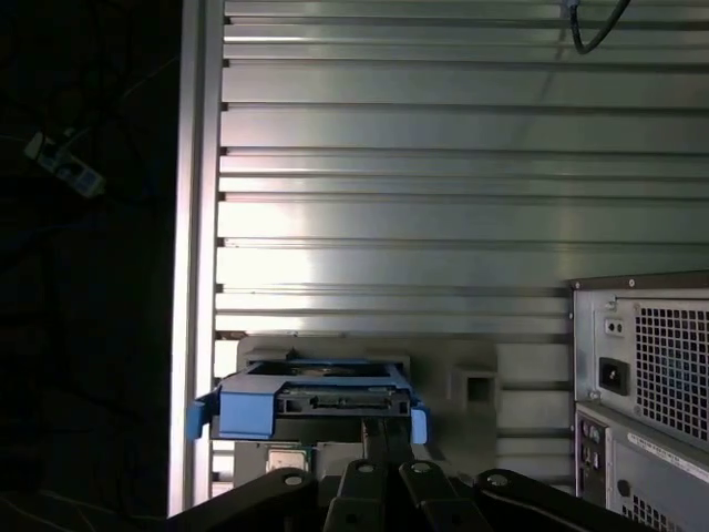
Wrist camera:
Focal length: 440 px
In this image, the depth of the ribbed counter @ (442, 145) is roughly 15.0 inches.
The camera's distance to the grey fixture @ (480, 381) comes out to 13.7 inches.
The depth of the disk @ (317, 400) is 8.6 inches.
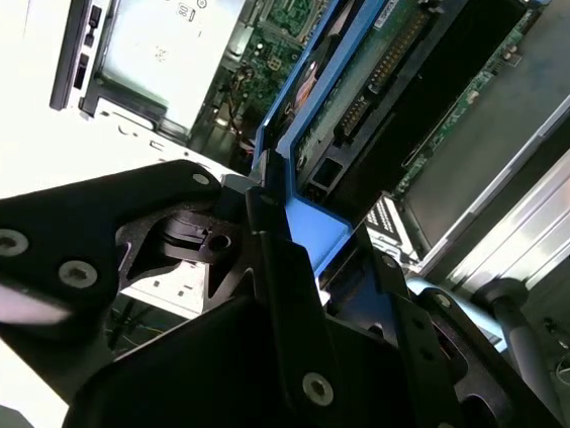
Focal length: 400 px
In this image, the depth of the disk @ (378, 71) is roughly 4.7 inches.
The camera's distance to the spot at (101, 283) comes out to 2.6 inches.
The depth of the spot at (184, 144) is 12.3 inches.
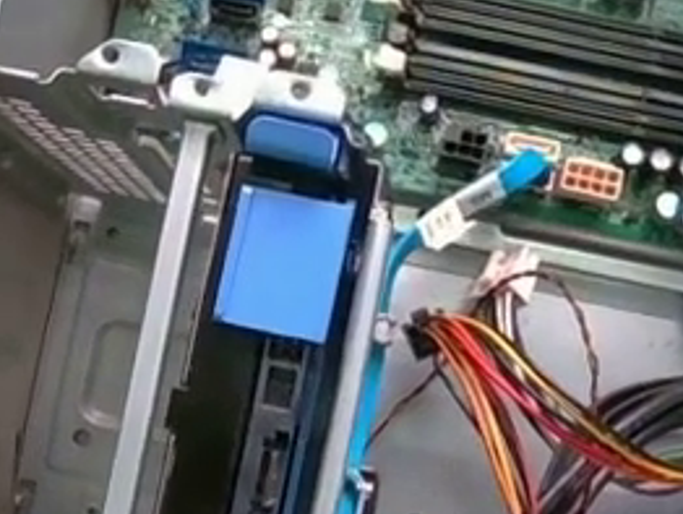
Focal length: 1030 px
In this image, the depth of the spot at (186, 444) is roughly 7.6 inches.
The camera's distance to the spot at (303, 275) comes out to 7.5 inches.
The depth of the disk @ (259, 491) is 7.5 inches.
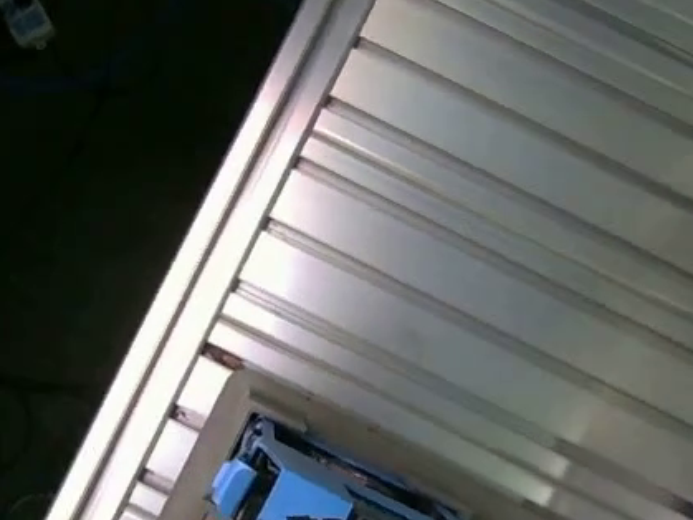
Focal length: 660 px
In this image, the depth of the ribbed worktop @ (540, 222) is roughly 15.6 inches.
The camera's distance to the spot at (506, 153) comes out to 15.7 inches.
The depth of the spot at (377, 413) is 14.7 inches.
